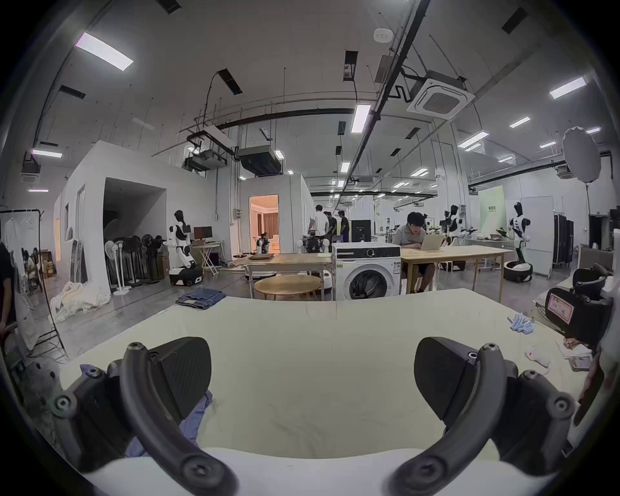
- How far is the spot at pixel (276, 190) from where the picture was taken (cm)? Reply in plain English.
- Looking through the camera, the spot at pixel (276, 190) is about 635 cm away.
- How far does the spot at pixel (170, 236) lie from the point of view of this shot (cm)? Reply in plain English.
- The spot at pixel (170, 236) sits 301 cm from the camera.
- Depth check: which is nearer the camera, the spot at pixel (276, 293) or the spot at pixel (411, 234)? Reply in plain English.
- Of the spot at pixel (276, 293) and the spot at pixel (411, 234), the camera is closer to the spot at pixel (276, 293).
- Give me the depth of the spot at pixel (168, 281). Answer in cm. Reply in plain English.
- The spot at pixel (168, 281) sits 347 cm from the camera.
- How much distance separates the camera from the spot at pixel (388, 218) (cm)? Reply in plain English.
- Seen from the camera, the spot at pixel (388, 218) lies at a depth of 785 cm.
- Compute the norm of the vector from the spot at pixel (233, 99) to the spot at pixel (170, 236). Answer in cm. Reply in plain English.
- As the crow flies, the spot at pixel (233, 99) to the spot at pixel (170, 236) is 447 cm.
